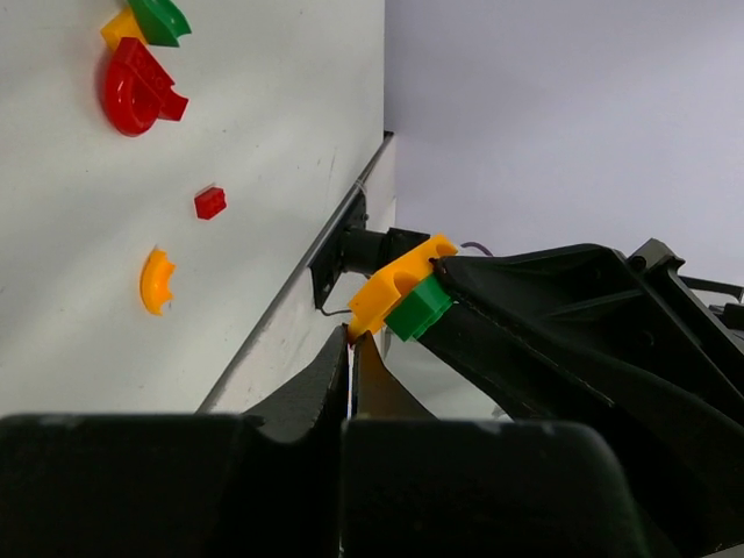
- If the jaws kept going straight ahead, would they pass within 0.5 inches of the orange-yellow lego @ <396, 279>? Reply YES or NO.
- NO
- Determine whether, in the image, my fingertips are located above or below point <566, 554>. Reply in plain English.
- In the image, the fingertips are above point <566, 554>.
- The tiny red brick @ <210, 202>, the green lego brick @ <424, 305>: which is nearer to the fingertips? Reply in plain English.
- It would be the green lego brick.
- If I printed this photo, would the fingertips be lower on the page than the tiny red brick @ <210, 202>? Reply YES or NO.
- YES.
